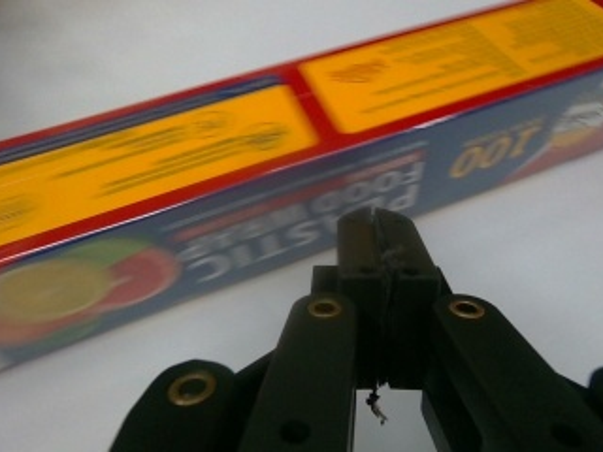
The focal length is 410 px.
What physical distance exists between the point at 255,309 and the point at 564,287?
120mm

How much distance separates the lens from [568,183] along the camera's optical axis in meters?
0.177

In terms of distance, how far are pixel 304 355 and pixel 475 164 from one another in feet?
0.403

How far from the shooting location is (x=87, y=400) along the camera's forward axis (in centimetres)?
14.4

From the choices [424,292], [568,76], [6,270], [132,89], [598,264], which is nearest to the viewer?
[424,292]

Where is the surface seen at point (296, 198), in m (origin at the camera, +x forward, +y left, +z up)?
(0.133, 0.001, 0.009)

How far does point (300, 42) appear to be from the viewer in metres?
0.242

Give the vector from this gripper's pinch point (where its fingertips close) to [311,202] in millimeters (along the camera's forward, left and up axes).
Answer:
(25, 13, 14)

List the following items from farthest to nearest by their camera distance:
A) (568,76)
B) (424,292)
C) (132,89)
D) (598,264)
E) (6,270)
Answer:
(132,89) > (598,264) > (568,76) > (6,270) > (424,292)

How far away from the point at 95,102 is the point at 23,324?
138 mm

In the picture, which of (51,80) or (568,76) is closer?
(568,76)

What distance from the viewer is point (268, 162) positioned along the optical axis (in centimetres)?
12.2

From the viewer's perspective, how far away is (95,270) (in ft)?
0.413

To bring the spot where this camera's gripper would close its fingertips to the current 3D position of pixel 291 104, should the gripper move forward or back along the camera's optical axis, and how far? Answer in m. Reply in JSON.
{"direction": "forward", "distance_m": 0.024}

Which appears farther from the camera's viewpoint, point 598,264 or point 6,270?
point 598,264

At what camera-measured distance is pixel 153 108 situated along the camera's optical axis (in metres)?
0.138

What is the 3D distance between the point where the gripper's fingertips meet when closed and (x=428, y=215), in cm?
7.4

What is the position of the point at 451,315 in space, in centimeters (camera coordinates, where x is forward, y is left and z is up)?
(6.9, -2.6, -1.6)

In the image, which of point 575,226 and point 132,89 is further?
point 132,89

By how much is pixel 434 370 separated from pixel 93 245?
9.6 cm

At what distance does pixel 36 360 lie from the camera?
6.03 inches

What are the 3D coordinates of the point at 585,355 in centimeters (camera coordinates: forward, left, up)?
(13.8, -10.1, -4.6)

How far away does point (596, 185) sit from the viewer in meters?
0.176

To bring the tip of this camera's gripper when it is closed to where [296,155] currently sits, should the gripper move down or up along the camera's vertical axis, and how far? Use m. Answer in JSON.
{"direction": "up", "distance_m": 0.028}

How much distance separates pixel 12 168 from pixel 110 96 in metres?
0.115

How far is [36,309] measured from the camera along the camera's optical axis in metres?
0.130

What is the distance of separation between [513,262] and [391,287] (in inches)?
4.15
